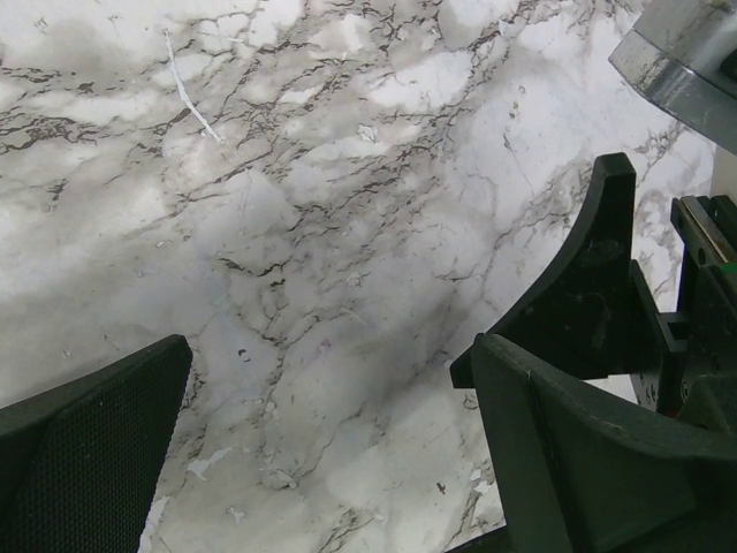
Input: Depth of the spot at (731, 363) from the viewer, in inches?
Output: Approx. 4.6 inches
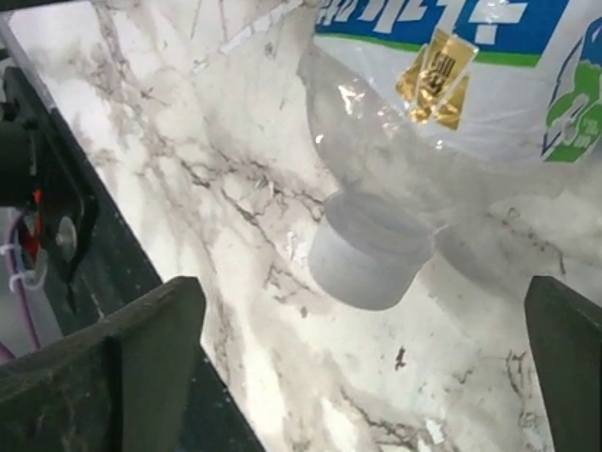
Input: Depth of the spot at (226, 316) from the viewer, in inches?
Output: Approx. 11.8 inches
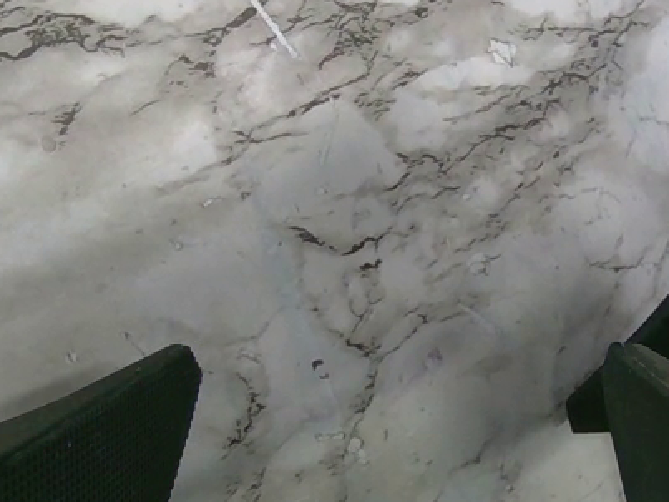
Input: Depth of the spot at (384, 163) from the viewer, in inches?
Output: Approx. 8.2 inches
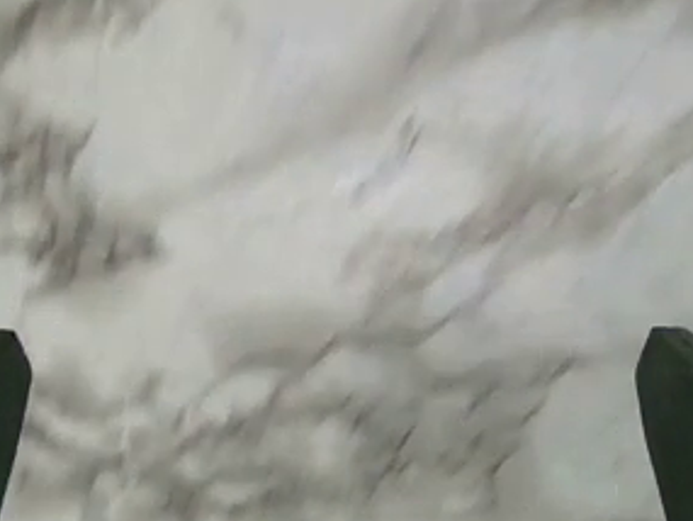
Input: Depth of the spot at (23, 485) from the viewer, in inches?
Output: Approx. 16.2 inches
